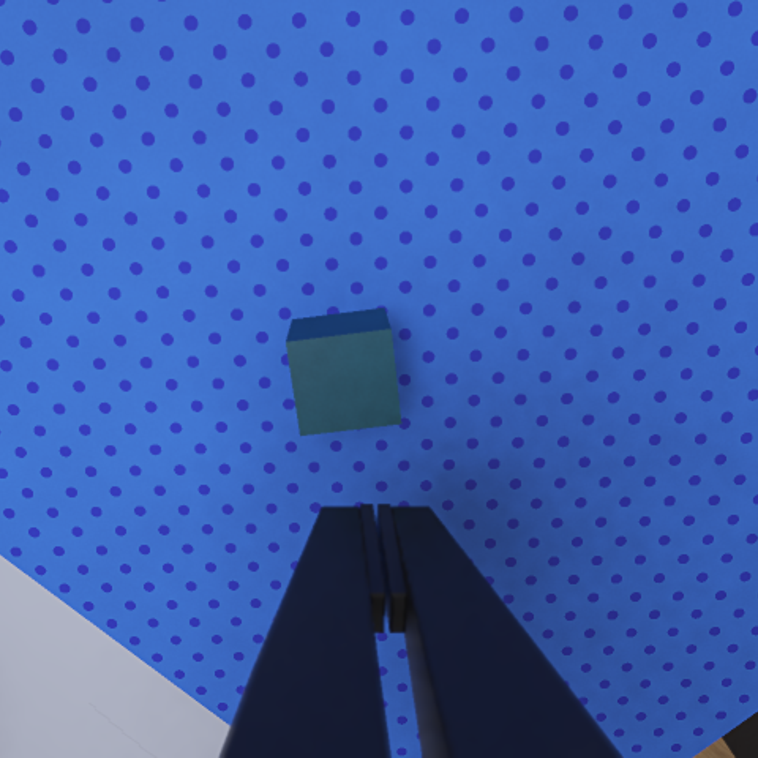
The block has a depth from the camera of 6.5 in.
Pixel (365,501) has a depth from the camera of 8.0 in.
Pixel (202,155) has a depth from the camera of 6.9 in.
Lining up the fingers on the block means moving them 0.2 in to the left and 0.5 in up.
Before approaching pixel (202,155), the arm must first move 1.5 in to the left and 2.4 in up.
